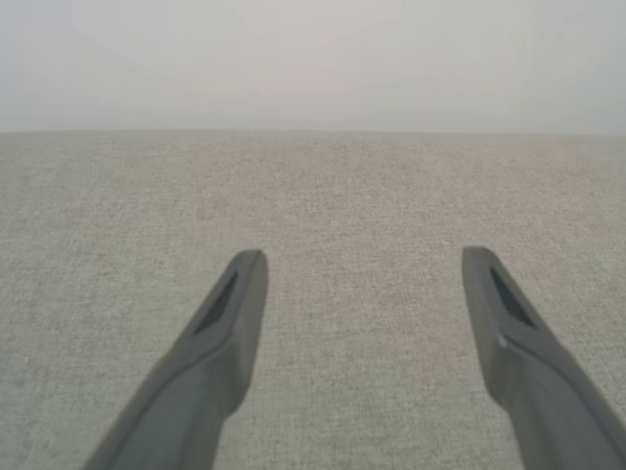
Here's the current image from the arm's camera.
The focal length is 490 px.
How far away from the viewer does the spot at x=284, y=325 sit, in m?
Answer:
That's 0.229 m.
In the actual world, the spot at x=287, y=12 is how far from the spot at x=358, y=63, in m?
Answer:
Somewhere around 0.095 m.
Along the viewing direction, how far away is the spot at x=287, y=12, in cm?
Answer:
Roughly 50.4 cm.
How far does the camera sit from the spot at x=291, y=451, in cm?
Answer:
18.7 cm.
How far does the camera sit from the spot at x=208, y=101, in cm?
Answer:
Around 55.9 cm.
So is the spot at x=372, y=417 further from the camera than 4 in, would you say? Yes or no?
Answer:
Yes.
